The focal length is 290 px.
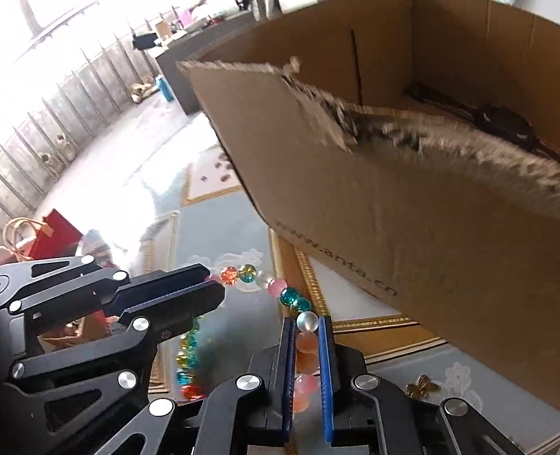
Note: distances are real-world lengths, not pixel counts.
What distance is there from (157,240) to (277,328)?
13.0 centimetres

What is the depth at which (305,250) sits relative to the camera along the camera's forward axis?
0.516 feet

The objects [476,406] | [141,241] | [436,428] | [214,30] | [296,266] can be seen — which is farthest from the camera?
[214,30]

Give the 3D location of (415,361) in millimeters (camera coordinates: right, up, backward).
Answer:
(61, -61, -109)

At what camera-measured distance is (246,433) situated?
0.06 meters

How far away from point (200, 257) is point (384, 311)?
0.12 m

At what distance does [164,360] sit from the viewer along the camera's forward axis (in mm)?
148

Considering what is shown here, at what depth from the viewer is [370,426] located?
0.185 feet

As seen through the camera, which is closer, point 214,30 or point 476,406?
point 476,406

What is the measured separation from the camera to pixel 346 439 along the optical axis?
0.06 metres

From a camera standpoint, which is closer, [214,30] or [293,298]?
[293,298]

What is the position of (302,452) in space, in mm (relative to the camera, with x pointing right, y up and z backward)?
(7, -100, -98)

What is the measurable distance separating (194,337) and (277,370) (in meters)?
0.09

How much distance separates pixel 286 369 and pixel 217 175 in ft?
0.62

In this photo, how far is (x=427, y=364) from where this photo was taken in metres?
0.11

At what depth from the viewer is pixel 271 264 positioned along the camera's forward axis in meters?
0.17

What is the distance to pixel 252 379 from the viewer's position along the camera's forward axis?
7.4 cm

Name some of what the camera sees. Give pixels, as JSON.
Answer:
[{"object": "box", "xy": [490, 254]}]
